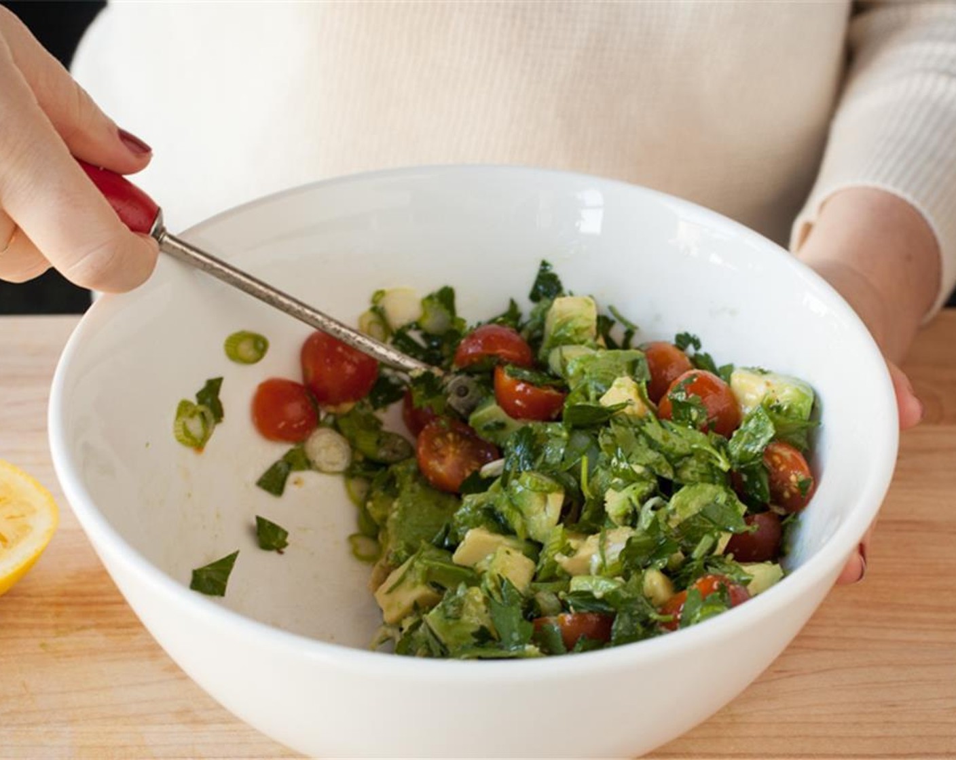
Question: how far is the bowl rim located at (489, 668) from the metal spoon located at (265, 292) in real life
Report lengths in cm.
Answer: 20.4

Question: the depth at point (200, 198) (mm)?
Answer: 783

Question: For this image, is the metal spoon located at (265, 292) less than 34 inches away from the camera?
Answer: yes

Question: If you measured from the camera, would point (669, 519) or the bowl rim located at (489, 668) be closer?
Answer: bowl rim located at (489, 668)

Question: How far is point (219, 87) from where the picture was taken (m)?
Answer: 0.761

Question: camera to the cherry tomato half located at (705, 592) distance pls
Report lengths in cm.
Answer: 51.0

